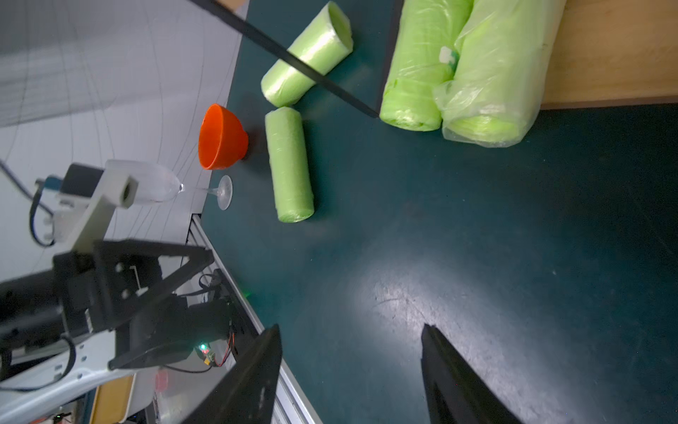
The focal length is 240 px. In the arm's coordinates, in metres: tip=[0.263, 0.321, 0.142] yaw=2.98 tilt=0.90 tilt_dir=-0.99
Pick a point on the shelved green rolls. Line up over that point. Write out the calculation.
Shelved green rolls: pixel (476, 74)
Where the gripper would land: (456, 296)
Gap right in the picture ~ 0.038 m
Gap up in the picture ~ 0.132 m
Picture right, in the arm's axes = (cos(yaw), sin(yaw)) = (cos(2.98), sin(2.98)) = (-0.987, 0.161)
Picture up, in the arm's axes = (-sin(yaw), cos(yaw)) = (-0.161, -0.987)
Move = gap right * picture right + gap up * picture up = 0.038 * (-0.987, 0.161) + 0.132 * (-0.161, -0.987) = (-0.059, -0.124) m
Target = tip + move = (0.263, 0.321) + (-0.059, -0.124) = (0.204, 0.197) m
Distance to move = sqrt((-0.059)**2 + (-0.124)**2) = 0.137 m
Lined up before the move (within 0.02 m)? 0.137 >= 0.02, so no
